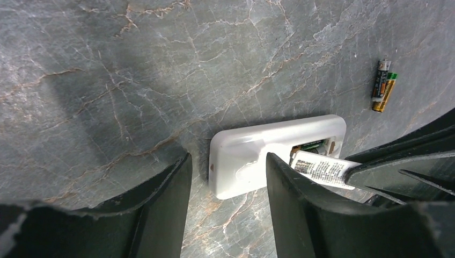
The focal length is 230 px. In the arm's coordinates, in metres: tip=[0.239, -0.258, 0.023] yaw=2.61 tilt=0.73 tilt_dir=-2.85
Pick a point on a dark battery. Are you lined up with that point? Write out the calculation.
Dark battery: at (384, 63)
Going straight down, the gripper lands at: (228, 158)
Error right in the image ≈ 0.184 m
Error up in the image ≈ 0.050 m
Image right, in the arm's axes = (cos(yaw), sin(yaw)) = (cos(2.61), sin(2.61)) = (-0.862, 0.507)
Image up, in the arm's axes = (-sin(yaw), cos(yaw)) = (-0.507, -0.862)
Move = error right · image right + error up · image up = 0.184 · (-0.862, 0.507) + 0.050 · (-0.507, -0.862) = (-0.184, 0.050) m
New position = tip + move = (0.239, -0.258) + (-0.184, 0.050) = (0.055, -0.208) m
Length of the move = √((-0.184)² + 0.050²) = 0.191 m
Lined up (within 0.02 m)? 0.191 ≥ 0.02, so no
